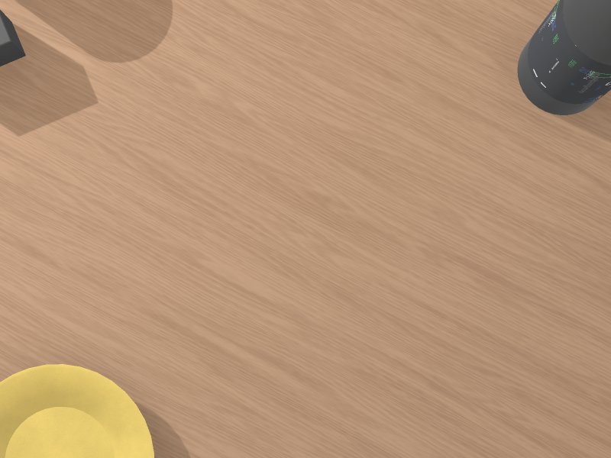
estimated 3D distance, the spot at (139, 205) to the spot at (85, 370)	5.6 inches
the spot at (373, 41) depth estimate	33.0 inches
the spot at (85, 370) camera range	31.0 inches
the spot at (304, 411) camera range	31.6 inches
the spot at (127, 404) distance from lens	30.9 inches
